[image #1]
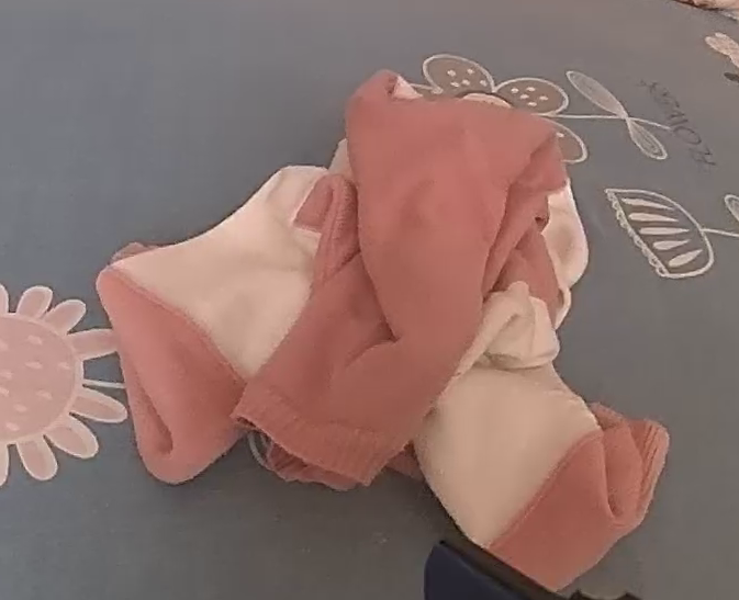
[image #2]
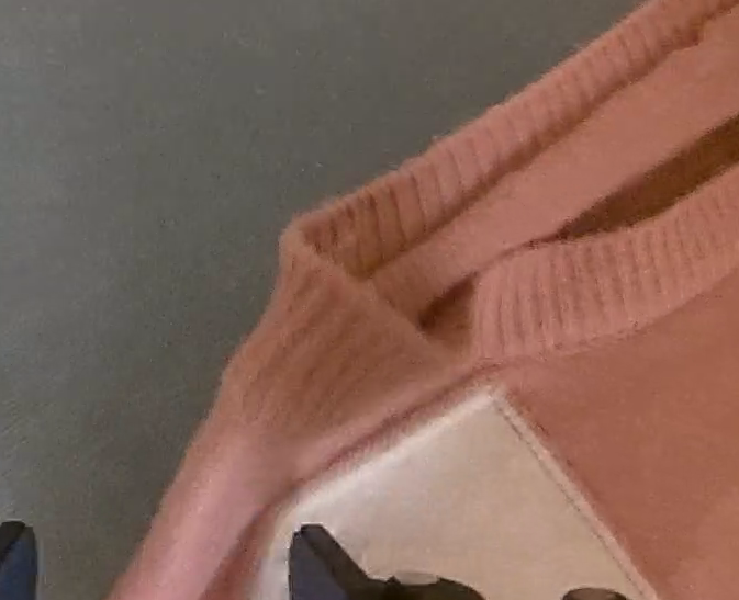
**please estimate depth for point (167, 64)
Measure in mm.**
197

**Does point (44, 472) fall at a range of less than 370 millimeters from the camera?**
yes

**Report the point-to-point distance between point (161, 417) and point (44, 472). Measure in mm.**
30

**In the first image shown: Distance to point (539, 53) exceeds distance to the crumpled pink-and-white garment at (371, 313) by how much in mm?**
401

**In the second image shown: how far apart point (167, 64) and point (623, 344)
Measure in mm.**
130

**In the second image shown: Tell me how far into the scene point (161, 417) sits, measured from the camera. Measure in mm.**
178

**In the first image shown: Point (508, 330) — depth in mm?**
438

